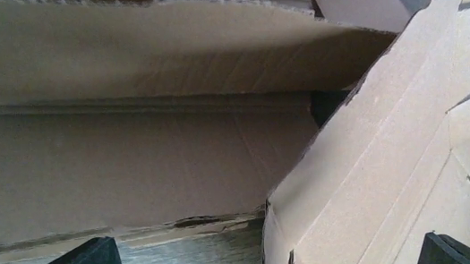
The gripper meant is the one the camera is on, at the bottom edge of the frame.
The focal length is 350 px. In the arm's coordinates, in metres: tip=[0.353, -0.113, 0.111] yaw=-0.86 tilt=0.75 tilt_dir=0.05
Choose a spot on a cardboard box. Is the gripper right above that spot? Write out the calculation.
Cardboard box: at (405, 164)
Going straight down, the gripper lands at: (257, 252)
Gap right in the picture ≈ 0.140 m
Gap up in the picture ≈ 0.030 m
Picture right, in the arm's axes = (cos(yaw), sin(yaw)) = (cos(-0.86), sin(-0.86)) = (0.652, -0.758)
Picture up, in the arm's axes = (-sin(yaw), cos(yaw)) = (0.758, 0.652)
Move = gap right × picture right + gap up × picture up = 0.140 × (0.652, -0.758) + 0.030 × (0.758, 0.652) = (0.114, -0.087) m
Target = tip + move = (0.353, -0.113) + (0.114, -0.087) = (0.467, -0.200) m
Length of the move = √(0.114² + (-0.087)²) = 0.143 m
Lined up (within 0.02 m)? 0.143 ≥ 0.02, so no
